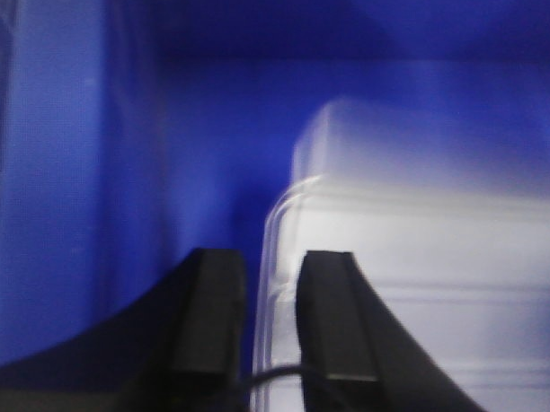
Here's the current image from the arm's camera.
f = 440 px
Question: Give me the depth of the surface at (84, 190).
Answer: ~13.6 cm

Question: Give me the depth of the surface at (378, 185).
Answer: ~28.3 cm

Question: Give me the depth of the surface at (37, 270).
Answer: ~12.6 cm

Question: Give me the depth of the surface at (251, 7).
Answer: ~27.5 cm

